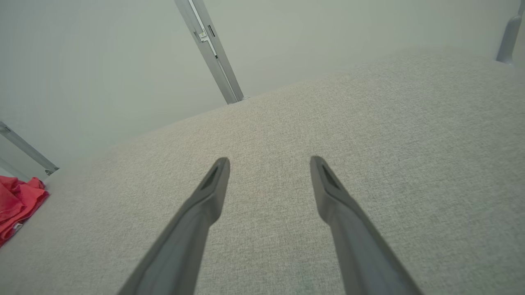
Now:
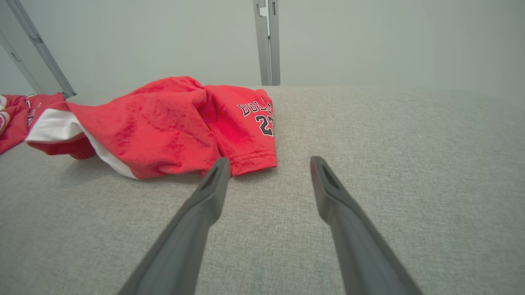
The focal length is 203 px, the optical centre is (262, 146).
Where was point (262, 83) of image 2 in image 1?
[227, 102]
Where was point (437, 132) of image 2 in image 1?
[376, 104]
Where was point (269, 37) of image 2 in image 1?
[216, 56]
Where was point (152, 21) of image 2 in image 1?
[105, 78]
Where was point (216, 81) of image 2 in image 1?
[184, 112]
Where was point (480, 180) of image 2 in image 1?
[419, 139]
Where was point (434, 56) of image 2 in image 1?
[373, 24]
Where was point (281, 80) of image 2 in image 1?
[244, 93]
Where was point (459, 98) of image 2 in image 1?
[397, 61]
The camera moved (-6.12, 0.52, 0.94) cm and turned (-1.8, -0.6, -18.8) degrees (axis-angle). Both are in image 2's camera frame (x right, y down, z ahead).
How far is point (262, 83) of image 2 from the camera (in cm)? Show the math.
Match in image 1: (227, 102)
Lens distortion: small
Without the rotation = (227, 102) rotated by (1.8, 0.6, 18.8) degrees = (246, 87)
Disparity in x = 246 - 262 = -16 px
Pixels from centre = 246 - 262 = -16 px
Depth = (focal length · move right - pixels from centre · move ahead) / disparity = (203 · (-6.12) - (-16) · 0.94) / (-16) = (-1242.36 - (-15.04)) / (-16) = -1227.32 / (-16) = 76.7 cm
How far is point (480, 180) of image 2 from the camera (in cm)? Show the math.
Match in image 1: (419, 139)
Lens distortion: too large to triangulate
Depth ≈ 19.6 cm
